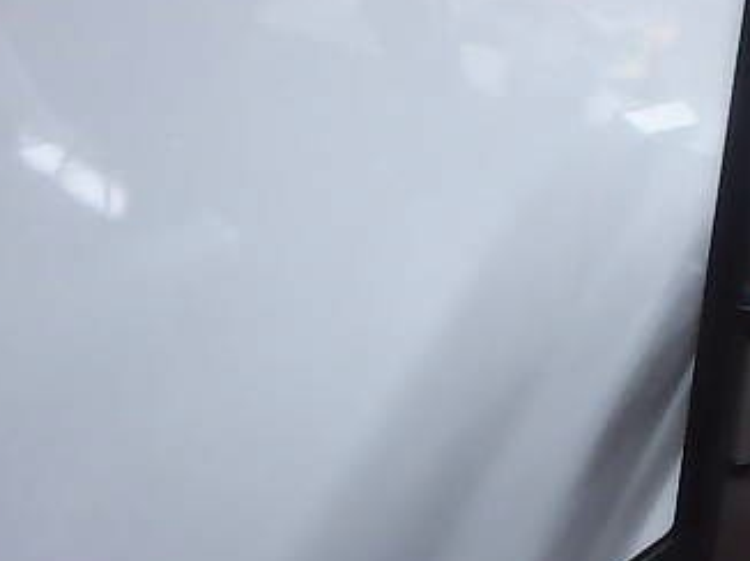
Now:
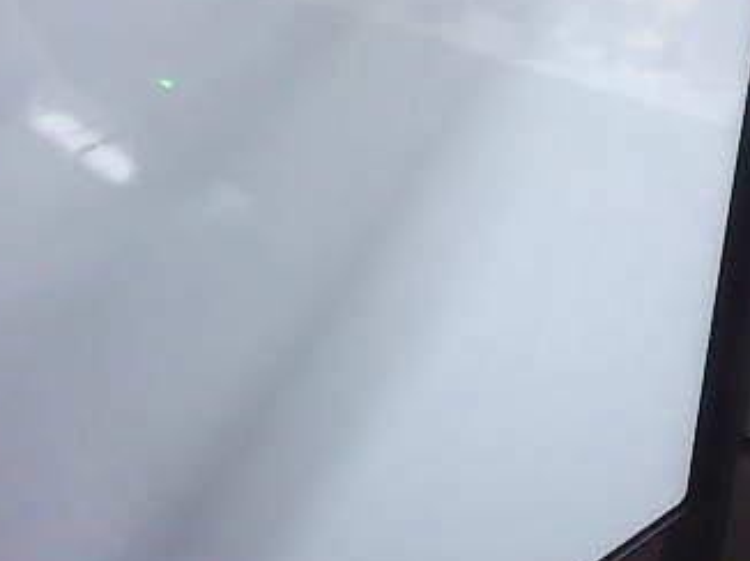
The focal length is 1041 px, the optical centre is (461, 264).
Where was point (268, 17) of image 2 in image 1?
[254, 51]
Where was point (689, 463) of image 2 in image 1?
[675, 493]
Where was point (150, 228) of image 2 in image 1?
[136, 261]
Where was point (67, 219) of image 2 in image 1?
[52, 253]
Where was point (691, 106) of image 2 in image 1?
[674, 137]
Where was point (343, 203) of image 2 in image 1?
[329, 234]
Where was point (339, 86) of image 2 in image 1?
[325, 118]
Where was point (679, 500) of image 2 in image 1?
[665, 531]
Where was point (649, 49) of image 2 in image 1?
[632, 80]
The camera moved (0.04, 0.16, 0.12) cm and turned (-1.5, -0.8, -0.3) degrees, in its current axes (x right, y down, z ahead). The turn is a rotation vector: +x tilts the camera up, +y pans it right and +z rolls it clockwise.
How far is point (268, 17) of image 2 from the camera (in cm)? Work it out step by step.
Same point in image 1: (254, 51)
Lens distortion: small
Without the rotation = (254, 51) rotated by (1.5, 0.8, 0.3) degrees = (269, 22)
Disparity in y = 22 - 17 = 5 px, too small to triangulate
Depth by eye ≈ 36.6 cm
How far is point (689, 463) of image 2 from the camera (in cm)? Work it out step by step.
Same point in image 1: (675, 493)
Lens distortion: small
Without the rotation = (675, 493) rotated by (1.5, 0.8, 0.3) degrees = (688, 466)
Disparity in y = 466 - 463 = 3 px, too small to triangulate
Depth by eye ≈ 72.1 cm
